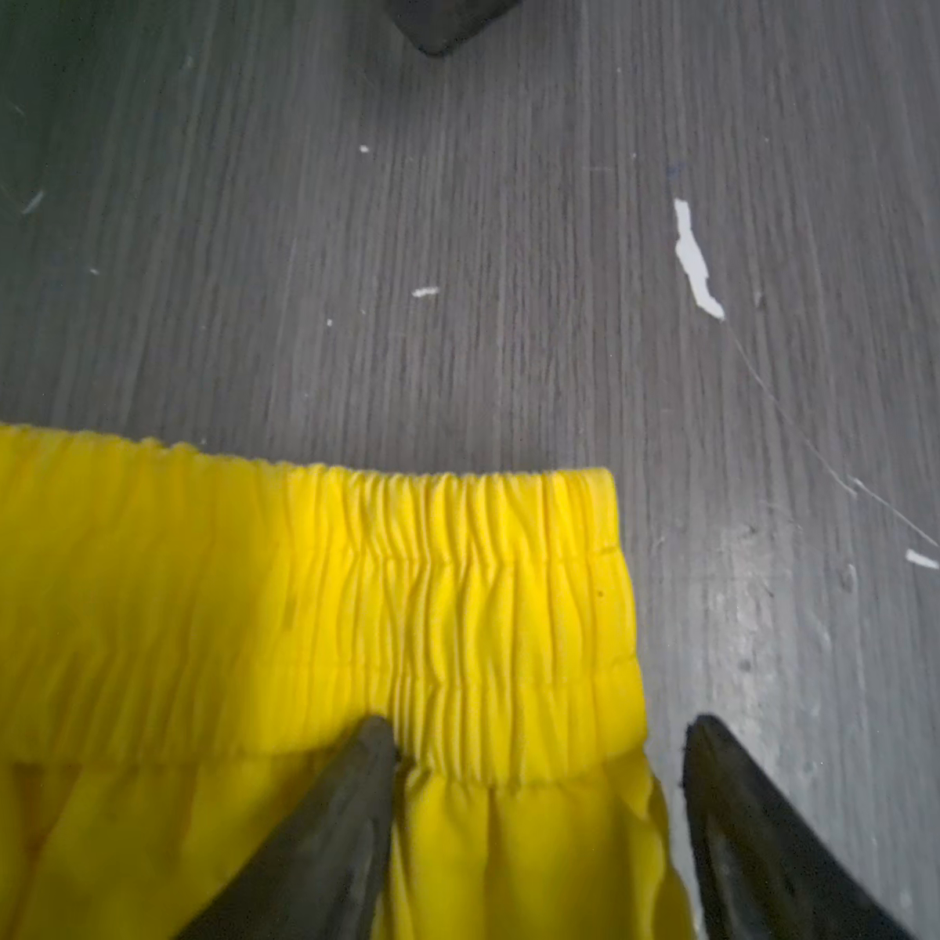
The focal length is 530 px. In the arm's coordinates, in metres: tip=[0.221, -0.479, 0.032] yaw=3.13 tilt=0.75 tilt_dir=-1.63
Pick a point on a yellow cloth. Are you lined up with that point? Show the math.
Yellow cloth: at (86, 634)
Spot straight below the gripper: (529, 754)
Gap right in the picture ≈ -0.071 m
Gap up in the picture ≈ 0.019 m
Picture right, in the arm's axes = (cos(yaw), sin(yaw)) = (cos(3.13), sin(3.13)) = (-1.000, 0.012)
Picture up, in the arm's axes = (-sin(yaw), cos(yaw)) = (-0.012, -1.000)
Move = gap right * picture right + gap up * picture up = -0.071 * (-1.000, 0.012) + 0.019 * (-0.012, -1.000) = (0.071, -0.020) m
New position = tip + move = (0.221, -0.479) + (0.071, -0.020) = (0.292, -0.499) m
Length of the move = sqrt(0.071^2 + (-0.020)^2) = 0.074 m
Lined up (within 0.02 m)? 0.074 >= 0.02, so no
